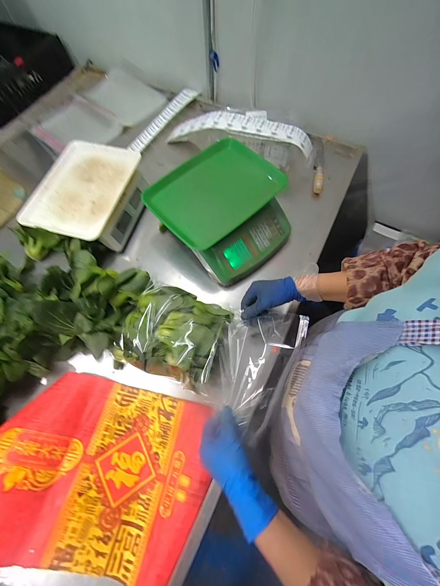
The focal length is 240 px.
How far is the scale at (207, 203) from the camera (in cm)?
58.3
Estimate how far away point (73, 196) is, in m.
0.582
